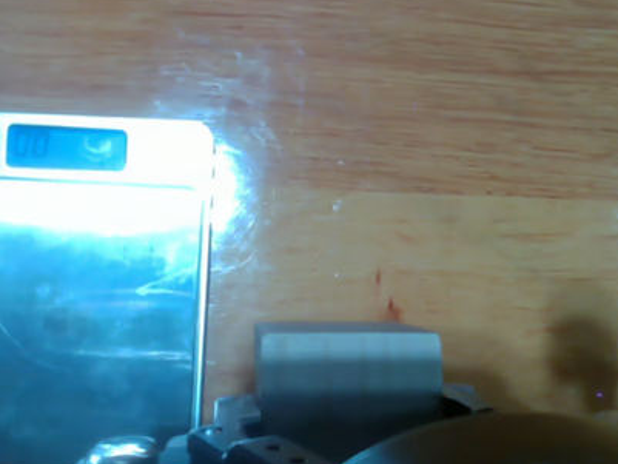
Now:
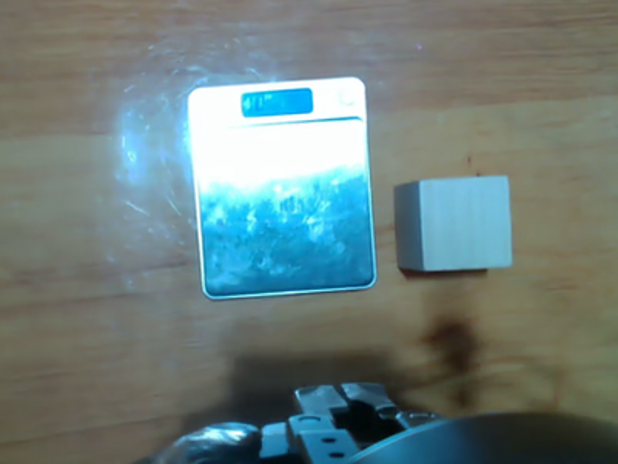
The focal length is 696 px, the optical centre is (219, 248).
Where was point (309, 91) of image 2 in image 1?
[122, 136]
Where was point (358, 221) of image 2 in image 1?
[173, 362]
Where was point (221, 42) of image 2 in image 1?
out of view
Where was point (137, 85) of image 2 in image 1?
out of view
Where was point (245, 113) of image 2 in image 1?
[13, 158]
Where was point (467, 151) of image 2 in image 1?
[376, 264]
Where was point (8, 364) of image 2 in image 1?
out of view
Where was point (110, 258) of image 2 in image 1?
out of view
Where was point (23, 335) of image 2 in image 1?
out of view
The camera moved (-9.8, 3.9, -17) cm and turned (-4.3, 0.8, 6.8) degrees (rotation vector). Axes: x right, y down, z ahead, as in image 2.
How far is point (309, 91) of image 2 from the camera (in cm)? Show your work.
In image 1: (122, 136)
Lens distortion: small
Corrected for the turn = (122, 136) rotated by (4.3, -0.8, -6.8) degrees = (95, 95)
Parallax in x = 95 - 309 = -214 px
Pixels from centre = 95 - 219 = -124 px
Depth = (focal length * move right - pixels from centre * move ahead) / parallax = (696 * (-9.8) - (-124) * (-17)) / (-214) = (-6820.8 - 2108) / (-214) = -8928.8 / (-214) = 41.7 cm
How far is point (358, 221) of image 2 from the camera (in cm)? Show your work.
In image 1: (173, 362)
Lens distortion: small
Corrected for the turn = (173, 362) rotated by (4.3, -0.8, -6.8) degrees = (174, 314)
Parallax in x = 174 - 358 = -184 px
Pixels from centre = 174 - 219 = -45 px
Depth = (focal length * move right - pixels from centre * move ahead) / parallax = (696 * (-9.8) - (-45) * (-17)) / (-184) = (-6820.8 - 765) / (-184) = -7585.8 / (-184) = 41.2 cm
